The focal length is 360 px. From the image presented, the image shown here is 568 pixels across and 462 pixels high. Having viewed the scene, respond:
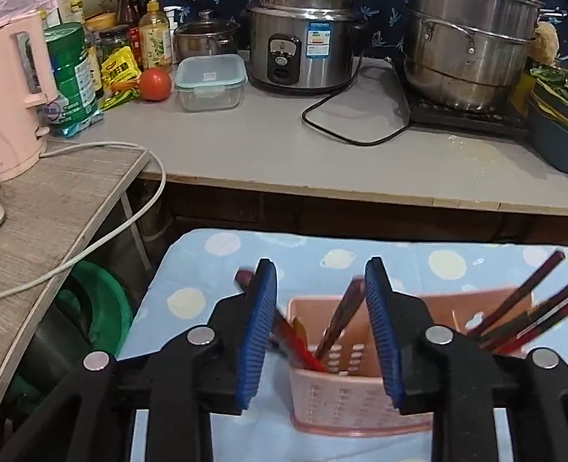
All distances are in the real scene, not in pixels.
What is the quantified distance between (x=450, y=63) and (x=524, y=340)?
560 millimetres

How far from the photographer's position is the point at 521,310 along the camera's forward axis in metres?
0.235

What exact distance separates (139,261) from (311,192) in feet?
1.256

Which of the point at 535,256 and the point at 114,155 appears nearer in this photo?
the point at 535,256

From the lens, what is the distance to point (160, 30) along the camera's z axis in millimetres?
759

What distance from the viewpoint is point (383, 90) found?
2.585 ft

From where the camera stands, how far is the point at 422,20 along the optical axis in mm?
550

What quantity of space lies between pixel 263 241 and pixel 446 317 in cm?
28.4

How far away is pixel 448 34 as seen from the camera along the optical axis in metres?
0.519

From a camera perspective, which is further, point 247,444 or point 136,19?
point 136,19

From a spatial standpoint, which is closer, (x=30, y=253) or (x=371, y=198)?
(x=30, y=253)

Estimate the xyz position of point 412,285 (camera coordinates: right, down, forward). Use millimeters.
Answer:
(157, 72, 421)

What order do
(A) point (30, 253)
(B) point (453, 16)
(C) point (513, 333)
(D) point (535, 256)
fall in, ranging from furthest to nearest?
(B) point (453, 16) → (D) point (535, 256) → (A) point (30, 253) → (C) point (513, 333)

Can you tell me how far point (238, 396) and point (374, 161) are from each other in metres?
0.537

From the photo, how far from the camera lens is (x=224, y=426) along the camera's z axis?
304 millimetres

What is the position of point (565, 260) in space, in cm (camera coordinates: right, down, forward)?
(42.7, 6.5, 42.5)

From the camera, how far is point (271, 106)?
70.0cm

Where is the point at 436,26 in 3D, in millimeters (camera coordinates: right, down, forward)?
(274, -364, 525)

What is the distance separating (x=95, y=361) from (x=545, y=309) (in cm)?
21.3

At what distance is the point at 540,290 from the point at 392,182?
27.8 centimetres

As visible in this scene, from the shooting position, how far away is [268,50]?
26.28 inches

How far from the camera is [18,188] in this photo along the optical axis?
0.448 m

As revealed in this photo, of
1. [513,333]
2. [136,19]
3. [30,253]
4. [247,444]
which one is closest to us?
[513,333]
